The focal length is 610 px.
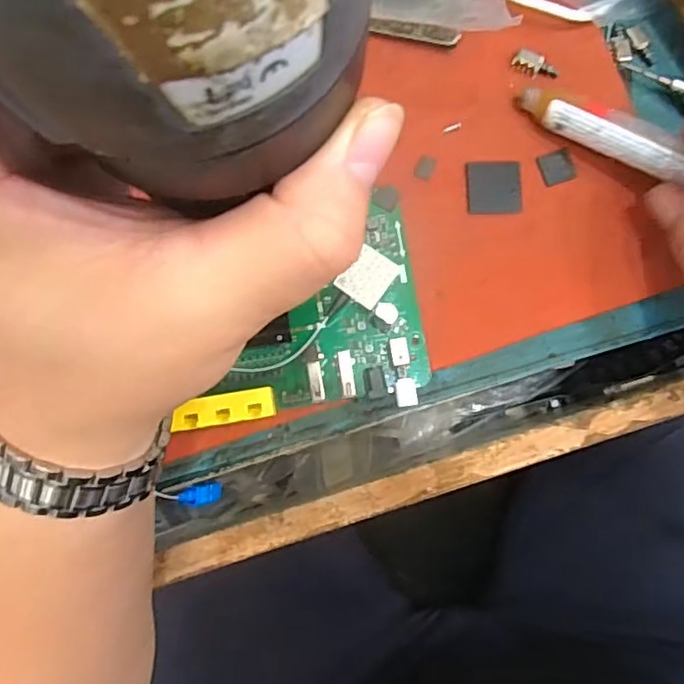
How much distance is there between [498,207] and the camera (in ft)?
0.935

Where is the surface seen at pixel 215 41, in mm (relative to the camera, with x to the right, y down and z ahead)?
(-16, -39, 79)

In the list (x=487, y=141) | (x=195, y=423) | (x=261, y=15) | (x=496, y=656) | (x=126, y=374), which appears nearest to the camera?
(x=261, y=15)

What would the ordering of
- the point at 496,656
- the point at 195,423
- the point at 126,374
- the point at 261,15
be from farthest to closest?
1. the point at 496,656
2. the point at 195,423
3. the point at 126,374
4. the point at 261,15

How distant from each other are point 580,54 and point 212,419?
24.3 cm

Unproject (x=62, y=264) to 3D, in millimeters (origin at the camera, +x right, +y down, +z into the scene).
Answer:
(-58, -16, 125)

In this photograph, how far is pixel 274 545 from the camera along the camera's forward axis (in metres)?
0.303

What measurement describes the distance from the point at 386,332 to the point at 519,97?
0.419 ft

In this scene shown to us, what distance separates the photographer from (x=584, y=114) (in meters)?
0.268

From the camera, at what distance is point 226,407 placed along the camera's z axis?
0.847 feet

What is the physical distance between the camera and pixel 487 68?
0.292 m

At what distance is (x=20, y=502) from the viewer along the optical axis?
0.177m

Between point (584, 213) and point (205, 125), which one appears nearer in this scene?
point (205, 125)

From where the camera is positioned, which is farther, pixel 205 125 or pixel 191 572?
pixel 191 572

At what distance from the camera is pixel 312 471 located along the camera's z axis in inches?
14.59

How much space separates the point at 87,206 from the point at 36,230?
1.1 centimetres

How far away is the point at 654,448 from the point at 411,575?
0.249m

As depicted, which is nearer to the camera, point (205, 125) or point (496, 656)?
point (205, 125)

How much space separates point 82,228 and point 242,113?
0.049 metres

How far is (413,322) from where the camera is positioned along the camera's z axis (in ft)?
0.904

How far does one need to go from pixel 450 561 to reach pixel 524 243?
379 mm

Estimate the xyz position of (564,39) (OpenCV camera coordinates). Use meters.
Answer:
(0.107, -0.145, 0.292)

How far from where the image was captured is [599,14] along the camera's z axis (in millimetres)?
292
